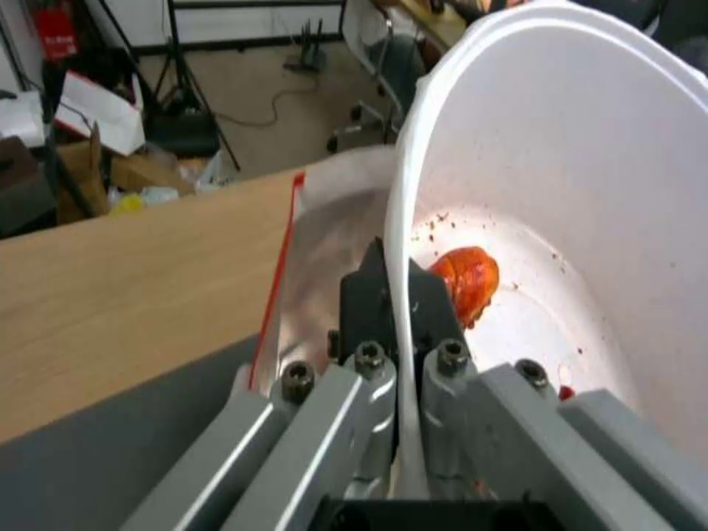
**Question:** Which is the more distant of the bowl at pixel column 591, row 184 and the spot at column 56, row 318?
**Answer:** the spot at column 56, row 318

